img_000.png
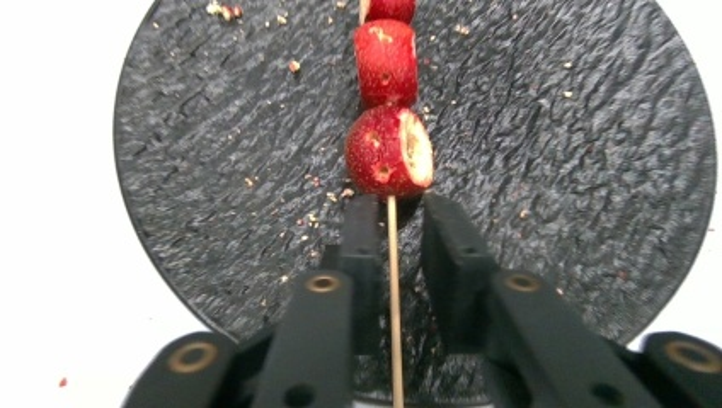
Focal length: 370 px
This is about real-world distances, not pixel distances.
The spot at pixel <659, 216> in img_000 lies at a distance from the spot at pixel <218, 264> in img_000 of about 14.3 cm.
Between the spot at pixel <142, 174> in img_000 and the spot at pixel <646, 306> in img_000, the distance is 16.0 cm.
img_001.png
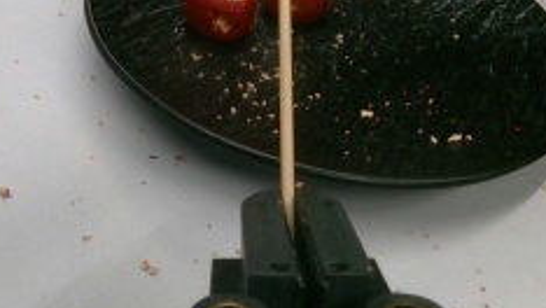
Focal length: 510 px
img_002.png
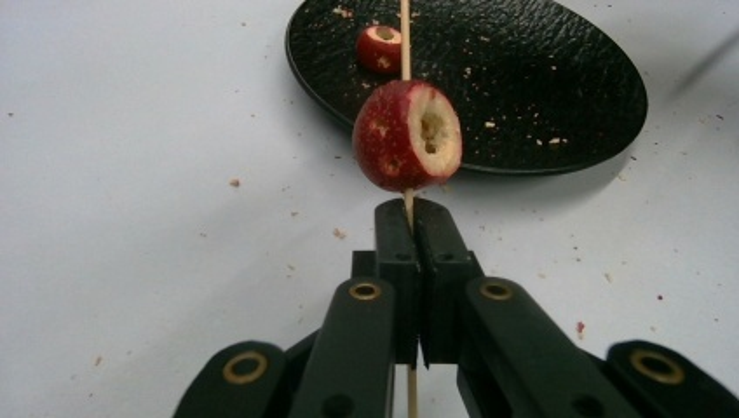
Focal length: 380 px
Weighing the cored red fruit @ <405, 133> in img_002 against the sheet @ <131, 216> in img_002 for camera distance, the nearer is the cored red fruit.
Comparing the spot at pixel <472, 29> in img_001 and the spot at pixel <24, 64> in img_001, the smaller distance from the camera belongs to the spot at pixel <24, 64> in img_001.
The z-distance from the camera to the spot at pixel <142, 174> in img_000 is 11.8 cm.
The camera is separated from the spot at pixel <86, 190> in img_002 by 16.4 cm.
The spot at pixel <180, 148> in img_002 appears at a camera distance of 18.3 cm.
